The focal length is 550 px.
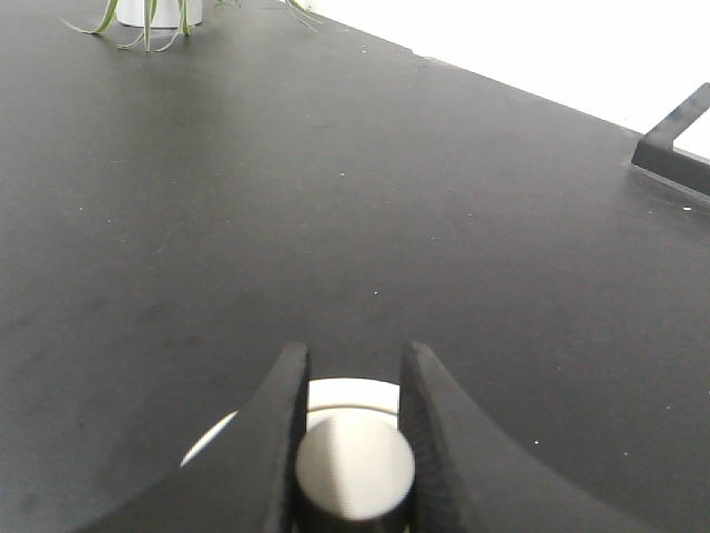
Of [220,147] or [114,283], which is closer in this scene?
[114,283]

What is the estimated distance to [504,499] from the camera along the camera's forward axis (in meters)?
0.07

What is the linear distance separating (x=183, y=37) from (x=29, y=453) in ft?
2.60

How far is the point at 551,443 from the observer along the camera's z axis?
238mm

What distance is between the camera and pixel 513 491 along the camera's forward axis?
0.07 meters

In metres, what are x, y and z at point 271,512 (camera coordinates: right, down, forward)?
(-0.011, 0.035, 0.073)

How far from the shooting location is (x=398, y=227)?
394 mm

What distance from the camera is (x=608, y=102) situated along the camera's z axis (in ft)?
2.06

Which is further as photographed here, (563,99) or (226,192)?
(563,99)

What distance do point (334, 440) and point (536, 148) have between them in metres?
0.50

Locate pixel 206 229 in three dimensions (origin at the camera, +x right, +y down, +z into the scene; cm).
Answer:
(-10.2, -1.3, 37.6)

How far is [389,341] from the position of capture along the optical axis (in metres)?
0.29

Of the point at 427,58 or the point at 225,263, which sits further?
the point at 427,58

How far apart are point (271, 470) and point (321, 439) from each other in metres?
0.02

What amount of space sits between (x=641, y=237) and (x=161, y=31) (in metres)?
0.80

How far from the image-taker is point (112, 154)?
47.4cm

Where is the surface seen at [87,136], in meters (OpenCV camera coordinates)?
(-0.246, -0.102, 0.507)

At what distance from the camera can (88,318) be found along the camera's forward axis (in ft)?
0.96

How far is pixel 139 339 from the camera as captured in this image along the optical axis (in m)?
0.28

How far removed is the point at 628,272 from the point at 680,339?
0.214 ft

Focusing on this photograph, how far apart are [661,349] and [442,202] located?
18.8 centimetres

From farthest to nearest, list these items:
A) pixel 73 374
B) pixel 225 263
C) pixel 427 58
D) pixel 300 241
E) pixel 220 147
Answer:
pixel 427 58
pixel 220 147
pixel 300 241
pixel 225 263
pixel 73 374

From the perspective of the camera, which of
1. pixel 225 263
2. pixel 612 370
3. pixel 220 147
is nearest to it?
pixel 612 370
